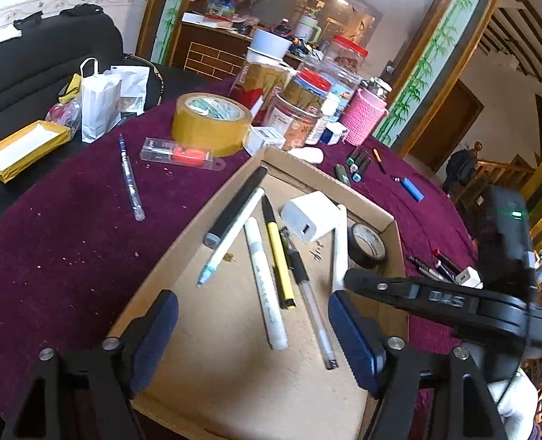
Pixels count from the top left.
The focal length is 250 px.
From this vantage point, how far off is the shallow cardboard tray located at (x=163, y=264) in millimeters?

150 mm

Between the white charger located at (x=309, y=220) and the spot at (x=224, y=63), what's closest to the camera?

the white charger located at (x=309, y=220)

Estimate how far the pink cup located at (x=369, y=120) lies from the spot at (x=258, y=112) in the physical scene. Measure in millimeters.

296 mm

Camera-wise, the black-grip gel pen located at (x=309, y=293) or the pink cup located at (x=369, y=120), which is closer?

the black-grip gel pen

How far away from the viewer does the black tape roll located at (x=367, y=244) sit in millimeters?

293 mm

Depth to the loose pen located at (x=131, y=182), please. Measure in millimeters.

218 mm

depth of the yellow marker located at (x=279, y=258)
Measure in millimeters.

225 mm

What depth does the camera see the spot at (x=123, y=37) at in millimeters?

1033 mm

